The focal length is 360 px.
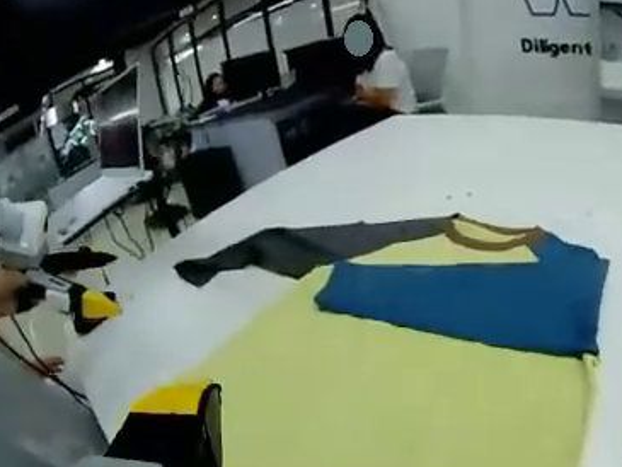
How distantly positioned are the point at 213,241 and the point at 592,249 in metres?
0.60

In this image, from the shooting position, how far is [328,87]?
2.75 m

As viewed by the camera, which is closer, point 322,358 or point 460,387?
point 460,387

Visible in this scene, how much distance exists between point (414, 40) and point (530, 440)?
2.65m

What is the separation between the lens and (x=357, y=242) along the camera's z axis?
499 mm

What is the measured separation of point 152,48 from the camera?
573.5 cm

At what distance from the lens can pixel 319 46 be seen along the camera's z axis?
11.069 ft

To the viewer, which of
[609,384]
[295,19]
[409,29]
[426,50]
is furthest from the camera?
[295,19]

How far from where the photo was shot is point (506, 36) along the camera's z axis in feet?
6.68

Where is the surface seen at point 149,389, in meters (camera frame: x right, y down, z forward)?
(-0.199, 0.172, 0.360)

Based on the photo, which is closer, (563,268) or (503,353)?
(503,353)

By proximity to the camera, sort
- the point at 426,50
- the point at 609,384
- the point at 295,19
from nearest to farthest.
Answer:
1. the point at 609,384
2. the point at 426,50
3. the point at 295,19

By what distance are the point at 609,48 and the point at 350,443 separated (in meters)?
2.37

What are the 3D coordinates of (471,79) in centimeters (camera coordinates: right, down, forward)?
(115.9, -120.0, 236.8)

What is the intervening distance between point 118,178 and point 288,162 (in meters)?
1.71

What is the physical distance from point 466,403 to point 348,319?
0.520ft

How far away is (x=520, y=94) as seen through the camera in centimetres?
217.3

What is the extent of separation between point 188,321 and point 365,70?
6.456 ft

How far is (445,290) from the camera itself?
36.1cm

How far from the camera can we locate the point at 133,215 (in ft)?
11.95

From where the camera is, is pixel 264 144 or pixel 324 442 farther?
pixel 264 144

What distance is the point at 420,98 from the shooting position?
6.792 ft

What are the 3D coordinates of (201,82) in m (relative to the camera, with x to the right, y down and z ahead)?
(-1.955, -2.407, 5.452)
